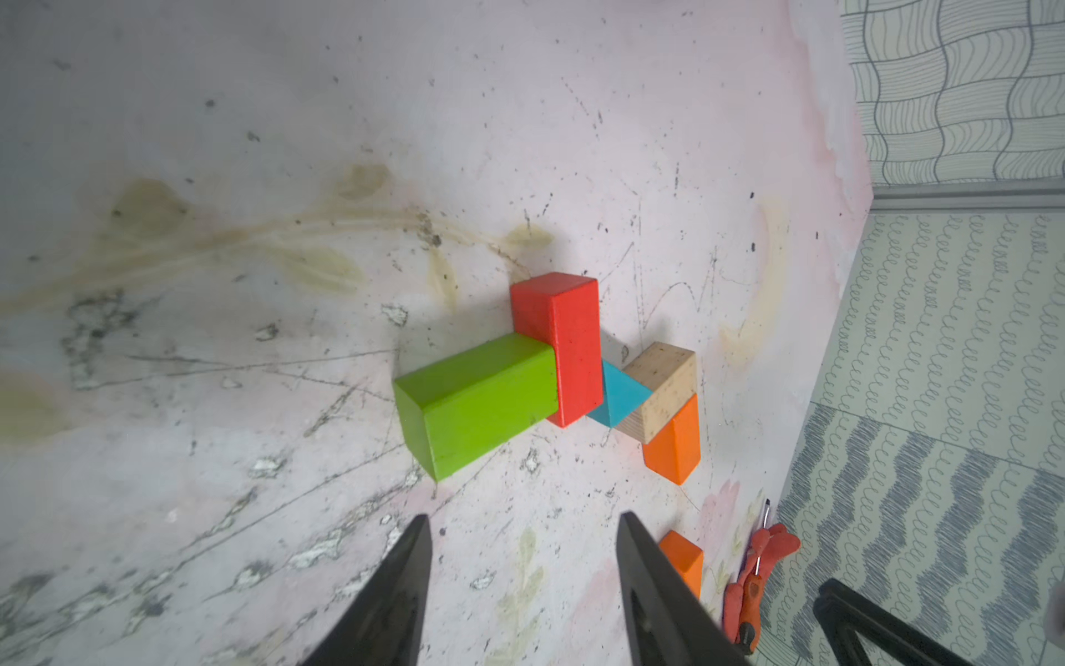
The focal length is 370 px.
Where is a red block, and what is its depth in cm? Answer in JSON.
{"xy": [556, 299], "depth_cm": 15.3}
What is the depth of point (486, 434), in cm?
14.3
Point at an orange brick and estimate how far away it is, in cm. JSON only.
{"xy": [682, 551], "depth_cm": 31.9}
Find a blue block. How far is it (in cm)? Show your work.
Location: (627, 394)
Edges: (598, 422), (628, 375)
Apparent span = sqrt((628 - 598)^2 + (422 - 375)^2) = 56 px
Actual span ≈ 2.8 cm
Depth = focal length * actual span / apparent span = 370 * 2.8 / 56 = 18.5 cm
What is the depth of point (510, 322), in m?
0.18
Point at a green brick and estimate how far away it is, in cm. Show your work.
Location: (482, 394)
Edges: (462, 353), (499, 444)
Apparent span = sqrt((499 - 462)^2 + (444 - 353)^2) = 98 px
Actual span ≈ 3.8 cm
Depth = focal length * actual span / apparent span = 370 * 3.8 / 98 = 14.3 cm
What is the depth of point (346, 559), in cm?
14.8
